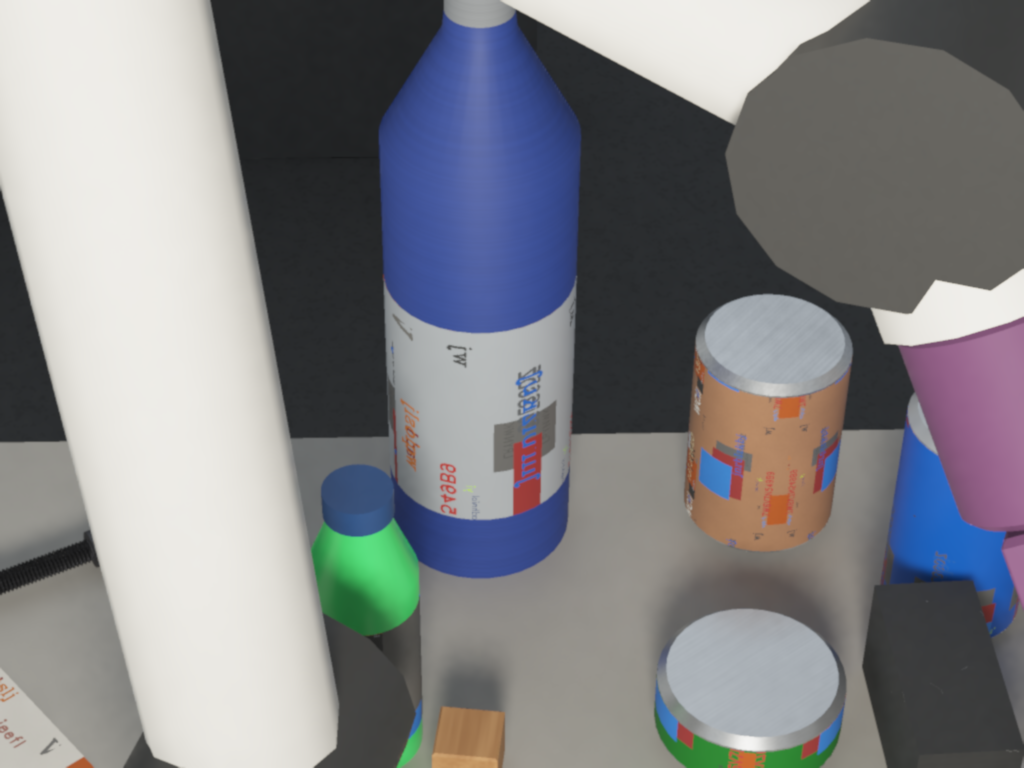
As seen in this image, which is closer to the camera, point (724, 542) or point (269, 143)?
point (724, 542)

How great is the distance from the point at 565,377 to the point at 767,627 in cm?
14.8

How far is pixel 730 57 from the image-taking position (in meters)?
0.671

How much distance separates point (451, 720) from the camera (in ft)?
3.424

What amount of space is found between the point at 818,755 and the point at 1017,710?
0.348 feet

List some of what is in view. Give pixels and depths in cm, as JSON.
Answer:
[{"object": "block", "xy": [469, 739], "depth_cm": 103.6}]

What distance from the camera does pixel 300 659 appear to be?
0.847 m

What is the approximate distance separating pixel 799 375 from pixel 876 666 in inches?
5.43

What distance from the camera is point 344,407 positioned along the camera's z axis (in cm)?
239.6

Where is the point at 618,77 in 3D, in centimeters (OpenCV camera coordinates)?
(12.8, -36.9, 285.2)

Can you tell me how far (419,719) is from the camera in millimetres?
1057

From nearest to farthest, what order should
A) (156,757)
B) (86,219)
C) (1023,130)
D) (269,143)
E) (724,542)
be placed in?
(1023,130)
(86,219)
(156,757)
(724,542)
(269,143)

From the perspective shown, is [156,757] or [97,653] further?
[97,653]

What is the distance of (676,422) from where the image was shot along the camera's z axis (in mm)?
2383

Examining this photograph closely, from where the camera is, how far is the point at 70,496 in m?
1.191

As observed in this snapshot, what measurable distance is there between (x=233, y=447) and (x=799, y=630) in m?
0.389

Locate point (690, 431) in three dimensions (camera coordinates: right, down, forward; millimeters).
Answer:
(87, 23, 1151)

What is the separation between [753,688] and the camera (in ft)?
3.449
